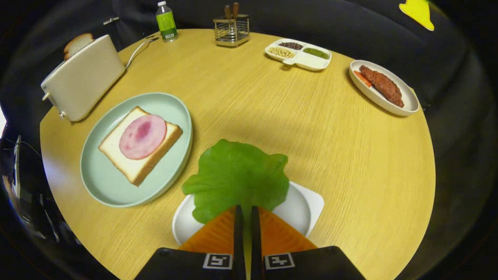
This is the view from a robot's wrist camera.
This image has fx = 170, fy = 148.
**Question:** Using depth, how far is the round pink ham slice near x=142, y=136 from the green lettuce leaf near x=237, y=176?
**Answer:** About 15.2 centimeters.

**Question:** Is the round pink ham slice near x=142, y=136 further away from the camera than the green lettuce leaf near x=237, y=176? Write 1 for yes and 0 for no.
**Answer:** 1

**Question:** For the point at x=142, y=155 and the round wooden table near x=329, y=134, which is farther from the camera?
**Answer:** My answer is the round wooden table near x=329, y=134.

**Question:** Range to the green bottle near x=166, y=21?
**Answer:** Around 40.9 centimeters.

